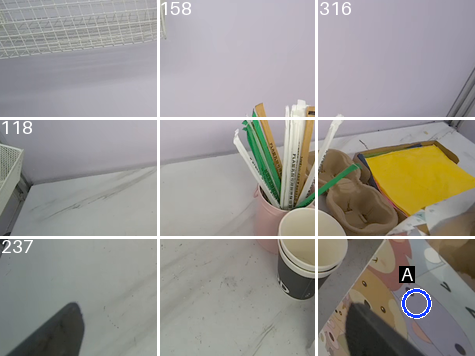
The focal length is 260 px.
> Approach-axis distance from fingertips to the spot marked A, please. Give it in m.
Still 0.056 meters.
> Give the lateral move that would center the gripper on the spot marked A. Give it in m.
Roughly 0.133 meters to the right for the spot marked A.
